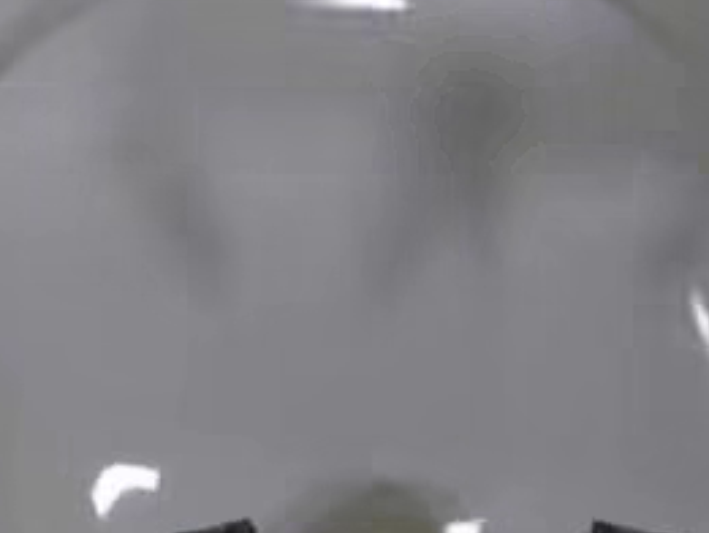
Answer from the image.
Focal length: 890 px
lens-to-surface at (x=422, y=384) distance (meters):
0.31
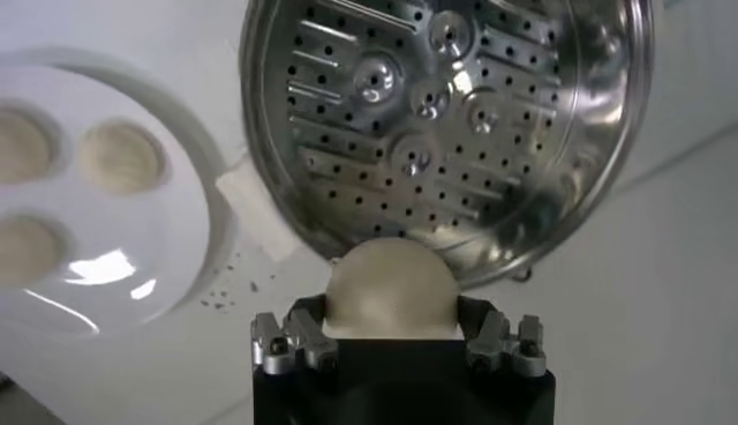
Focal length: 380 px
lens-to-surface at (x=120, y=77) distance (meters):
0.41
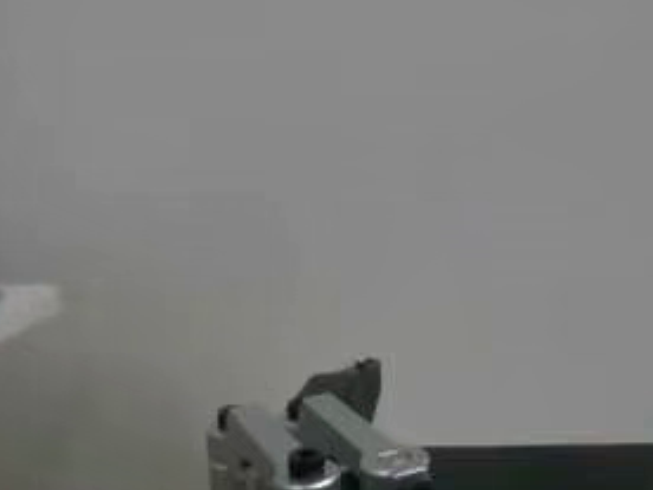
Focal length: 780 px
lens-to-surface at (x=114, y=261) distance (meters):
0.78
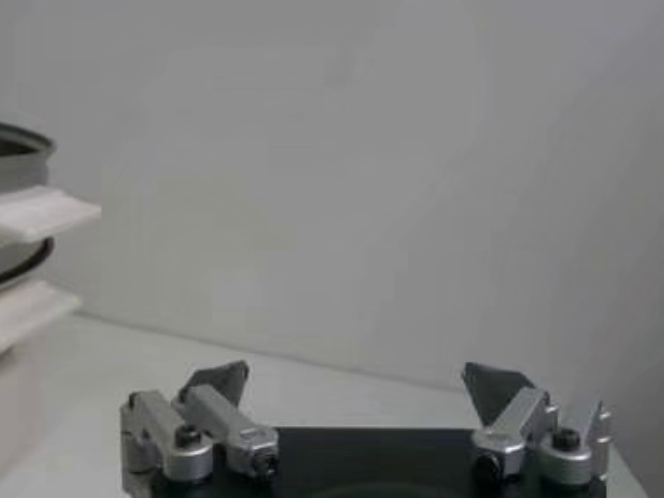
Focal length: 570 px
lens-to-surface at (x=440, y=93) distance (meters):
0.54
